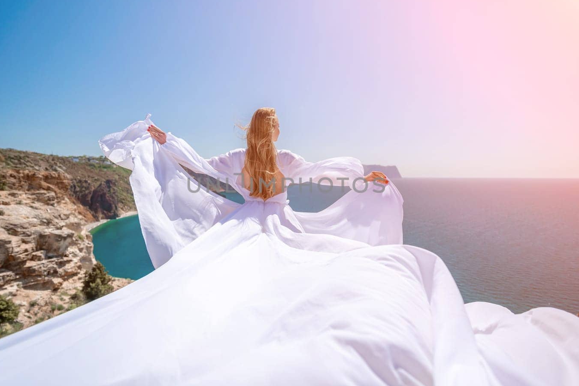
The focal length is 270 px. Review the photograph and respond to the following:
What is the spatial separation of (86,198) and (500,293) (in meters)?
60.7

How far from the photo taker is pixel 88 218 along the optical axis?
152ft

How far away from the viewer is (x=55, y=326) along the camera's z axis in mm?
1505

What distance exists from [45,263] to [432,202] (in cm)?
7932

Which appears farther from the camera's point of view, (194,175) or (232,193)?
(232,193)

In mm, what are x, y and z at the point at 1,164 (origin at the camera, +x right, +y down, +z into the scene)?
(-21334, -2142, 19252)

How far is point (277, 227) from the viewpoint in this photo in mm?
2799

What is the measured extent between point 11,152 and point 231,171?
41347 millimetres

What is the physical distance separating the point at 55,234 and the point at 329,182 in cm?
1668

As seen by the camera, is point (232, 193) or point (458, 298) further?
point (232, 193)

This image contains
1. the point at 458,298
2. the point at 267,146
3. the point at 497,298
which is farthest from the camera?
the point at 497,298

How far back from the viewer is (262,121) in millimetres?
3112

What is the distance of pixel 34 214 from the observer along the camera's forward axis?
13.5 metres

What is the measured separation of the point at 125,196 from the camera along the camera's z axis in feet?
180

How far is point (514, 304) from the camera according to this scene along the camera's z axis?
24393 millimetres

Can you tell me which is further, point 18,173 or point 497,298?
point 497,298

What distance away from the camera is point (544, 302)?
2460cm

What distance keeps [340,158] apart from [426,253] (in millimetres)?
2135

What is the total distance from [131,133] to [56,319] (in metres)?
2.17

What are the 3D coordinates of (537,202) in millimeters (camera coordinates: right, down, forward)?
(71041, 2443, 78606)

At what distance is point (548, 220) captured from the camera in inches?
2109

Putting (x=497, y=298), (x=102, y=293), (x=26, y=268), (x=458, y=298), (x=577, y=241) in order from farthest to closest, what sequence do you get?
1. (x=577, y=241)
2. (x=497, y=298)
3. (x=102, y=293)
4. (x=26, y=268)
5. (x=458, y=298)

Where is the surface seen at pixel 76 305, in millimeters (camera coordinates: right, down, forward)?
(-11446, 5981, 14353)
